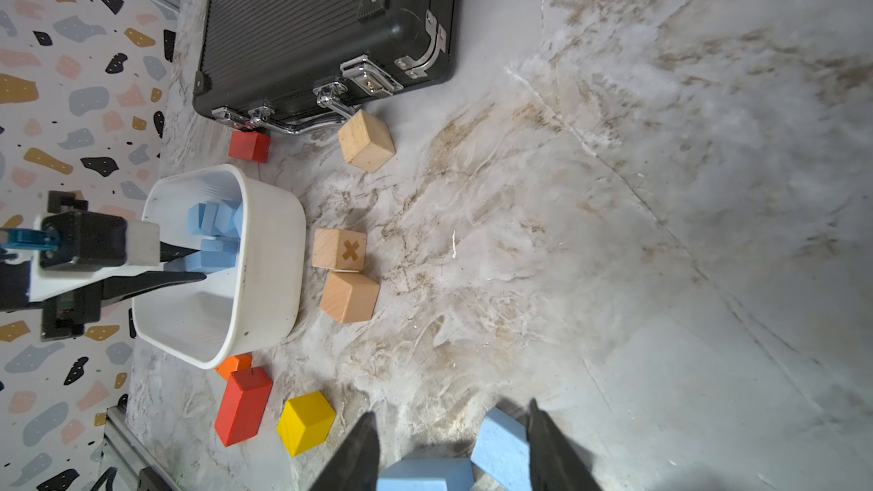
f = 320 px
Move the jaws to point at the light-blue block at (501, 447): how far each way (m)? A rough figure will do. Leave out the unit. Use signs: + is right and up. 0.03, -0.09
Estimate the distance between the camera and the light-blue block at (501, 447). Report lengths in m. A rough figure will do. Leave out the unit. 0.18
I need to line up with the red block at (245, 399). How far sideways (m)? A rough figure will do. Leave out the unit. Count right as positive. -0.20
How far in the gripper's pointing direction does the red block at (245, 399) lie beyond the fingertips (m)? A rough figure will do. Leave out the unit. 0.15
